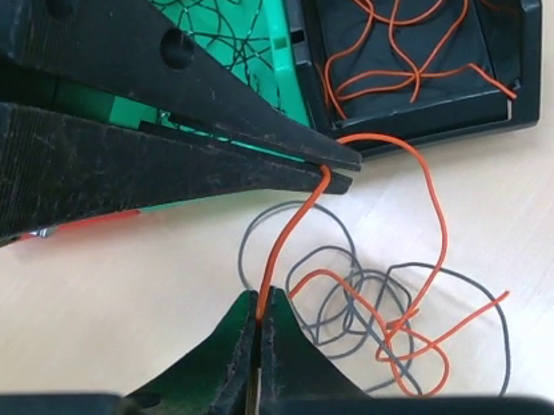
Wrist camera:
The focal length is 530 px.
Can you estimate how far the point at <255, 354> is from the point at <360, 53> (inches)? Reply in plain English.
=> approx 11.1 inches
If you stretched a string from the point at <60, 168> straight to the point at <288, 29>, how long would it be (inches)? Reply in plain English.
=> Close to 8.2 inches.
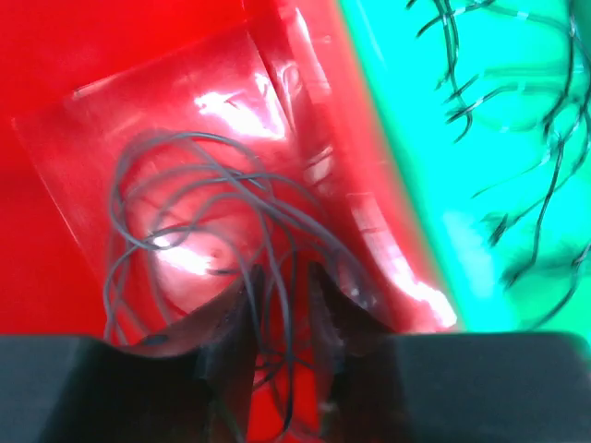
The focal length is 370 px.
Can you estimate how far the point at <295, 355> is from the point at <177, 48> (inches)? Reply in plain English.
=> approx 5.0 inches
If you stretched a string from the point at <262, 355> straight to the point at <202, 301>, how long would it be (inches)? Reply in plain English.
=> Close to 1.3 inches.
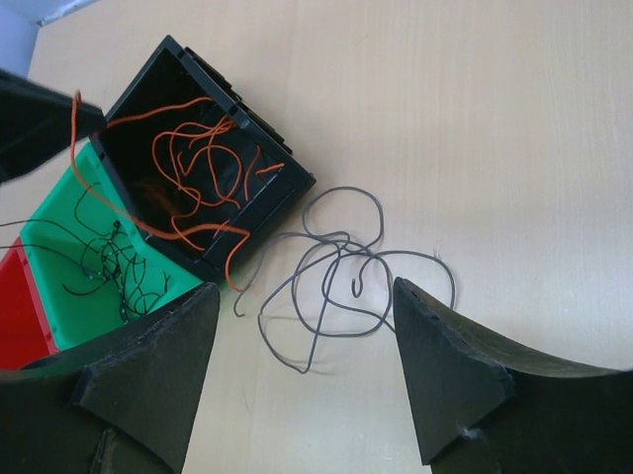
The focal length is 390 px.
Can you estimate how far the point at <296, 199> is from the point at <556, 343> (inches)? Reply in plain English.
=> approx 7.7 inches
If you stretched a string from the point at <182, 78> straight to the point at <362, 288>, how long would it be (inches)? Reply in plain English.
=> Close to 9.9 inches.
